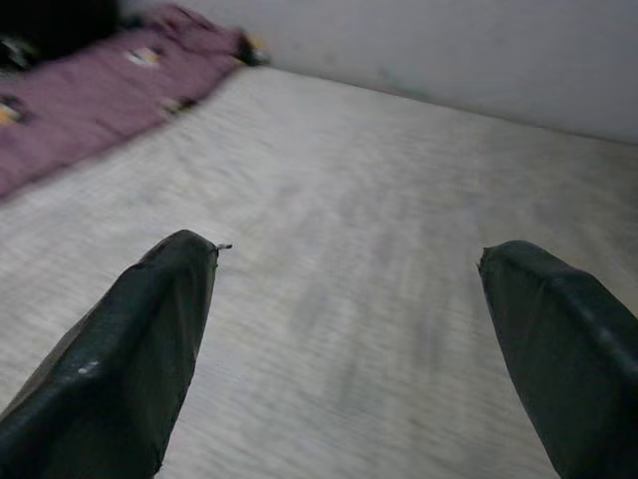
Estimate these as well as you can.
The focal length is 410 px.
Which one is farther, camera-wise: the surface at column 128, row 68 or the surface at column 547, row 199? Tell me briefly. Answer: I'd go with the surface at column 128, row 68.
Estimate depth: the surface at column 91, row 125. Use mm. Tell me briefly. Answer: It's roughly 857 mm from the lens.
Please tell me the depth of the surface at column 291, row 361 as seen from the camera. Use mm. Tell me briefly. Answer: Its depth is about 472 mm.
What's the 3D distance the surface at column 242, row 211 to the surface at column 291, row 361? Use mm. Tell me briefly. Answer: ~312 mm
Would the surface at column 372, row 428 be more than 700 mm from the camera in this shot? Answer: Nope
How far off is the surface at column 242, row 211 from whoever took this picture? Use mm. Tell me briefly. Answer: About 700 mm.
Depth of the surface at column 385, row 137 from the viewer? Use mm. Tell me briefly. Answer: I'd estimate 1021 mm.
